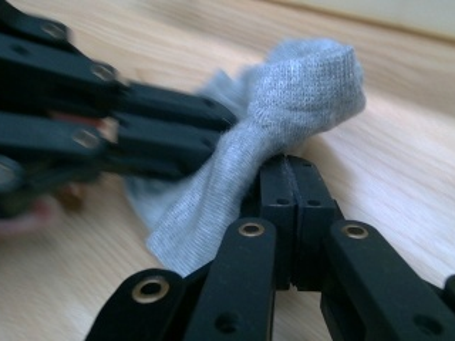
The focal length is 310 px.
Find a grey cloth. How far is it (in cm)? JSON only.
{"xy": [292, 95], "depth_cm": 8.2}
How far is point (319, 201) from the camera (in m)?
0.074
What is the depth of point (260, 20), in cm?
18.6
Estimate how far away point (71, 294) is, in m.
0.121
